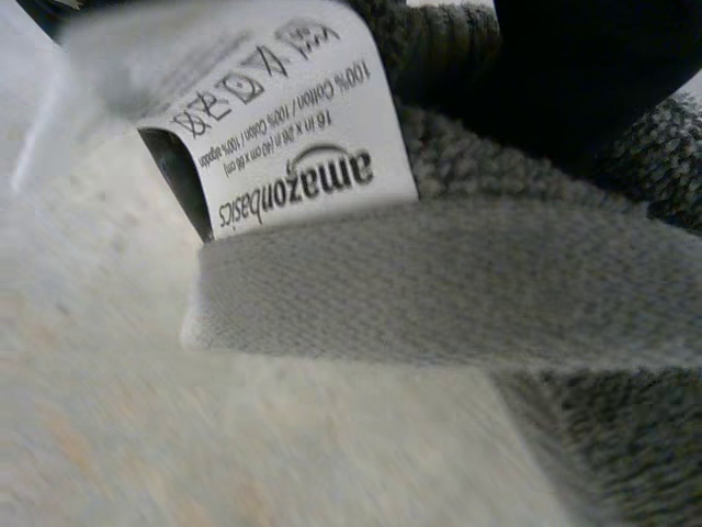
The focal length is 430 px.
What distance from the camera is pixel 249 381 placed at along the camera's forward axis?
0.51 meters

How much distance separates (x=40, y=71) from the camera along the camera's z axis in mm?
697

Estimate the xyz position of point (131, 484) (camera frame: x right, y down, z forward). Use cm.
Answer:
(-23.8, 23.4, 45.9)

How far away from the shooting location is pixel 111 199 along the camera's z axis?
0.61 metres

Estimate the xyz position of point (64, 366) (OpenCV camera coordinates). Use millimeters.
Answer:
(-342, 117, 507)

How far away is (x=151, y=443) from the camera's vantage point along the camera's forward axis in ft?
1.57

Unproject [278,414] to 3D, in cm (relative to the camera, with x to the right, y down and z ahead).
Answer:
(-8.6, 17.0, 49.7)

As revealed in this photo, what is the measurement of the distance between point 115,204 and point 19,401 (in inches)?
10.67

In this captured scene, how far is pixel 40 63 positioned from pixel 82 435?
61.1 centimetres

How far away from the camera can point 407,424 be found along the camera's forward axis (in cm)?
50.0

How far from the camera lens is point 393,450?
488 millimetres

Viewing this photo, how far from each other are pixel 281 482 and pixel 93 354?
0.891 feet

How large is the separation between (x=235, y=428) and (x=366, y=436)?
0.15 meters

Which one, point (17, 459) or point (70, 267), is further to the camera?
point (70, 267)

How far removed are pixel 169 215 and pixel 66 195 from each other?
152mm

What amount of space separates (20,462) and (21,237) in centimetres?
28.7

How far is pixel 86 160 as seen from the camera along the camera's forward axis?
2.067ft

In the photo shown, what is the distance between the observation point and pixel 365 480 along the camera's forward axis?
0.47 meters

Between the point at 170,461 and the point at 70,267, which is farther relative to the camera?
the point at 70,267

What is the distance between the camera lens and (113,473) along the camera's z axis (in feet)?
1.52
